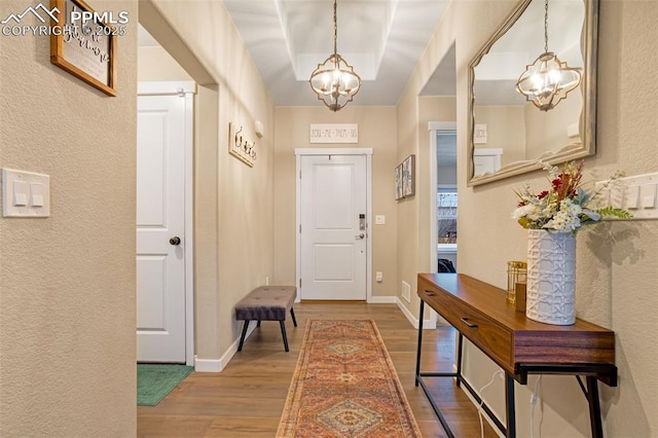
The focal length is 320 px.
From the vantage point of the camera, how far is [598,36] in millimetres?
1053

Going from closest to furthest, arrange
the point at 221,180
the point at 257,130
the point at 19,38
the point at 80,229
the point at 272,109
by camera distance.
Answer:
the point at 19,38
the point at 80,229
the point at 221,180
the point at 257,130
the point at 272,109

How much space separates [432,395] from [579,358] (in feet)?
4.37

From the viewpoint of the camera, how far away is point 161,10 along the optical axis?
63.0 inches

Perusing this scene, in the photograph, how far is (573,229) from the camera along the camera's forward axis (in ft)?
3.35

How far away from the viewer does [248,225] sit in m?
3.20

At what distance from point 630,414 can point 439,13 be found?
2.68m

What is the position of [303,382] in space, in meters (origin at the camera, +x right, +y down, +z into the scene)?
(-0.18, 1.15, 2.27)

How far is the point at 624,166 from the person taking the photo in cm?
97

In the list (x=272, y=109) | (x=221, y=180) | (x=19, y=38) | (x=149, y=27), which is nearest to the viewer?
(x=19, y=38)

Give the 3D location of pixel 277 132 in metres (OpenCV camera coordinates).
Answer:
(-0.73, -1.22, 4.55)

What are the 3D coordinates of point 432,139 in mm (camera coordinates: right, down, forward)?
(1082, -834, 3381)

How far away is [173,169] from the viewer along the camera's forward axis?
2.52 metres

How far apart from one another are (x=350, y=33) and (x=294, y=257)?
2813 millimetres

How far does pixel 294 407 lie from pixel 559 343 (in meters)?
1.54

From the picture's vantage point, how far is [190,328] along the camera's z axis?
8.27 ft

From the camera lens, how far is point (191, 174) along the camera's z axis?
250 cm

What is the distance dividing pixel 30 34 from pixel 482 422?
2.59 meters

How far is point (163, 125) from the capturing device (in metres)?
2.53

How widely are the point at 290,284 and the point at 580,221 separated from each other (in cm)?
383

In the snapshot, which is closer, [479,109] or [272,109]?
[479,109]

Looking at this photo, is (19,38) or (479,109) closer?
(19,38)

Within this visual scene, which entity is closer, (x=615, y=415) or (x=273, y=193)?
(x=615, y=415)
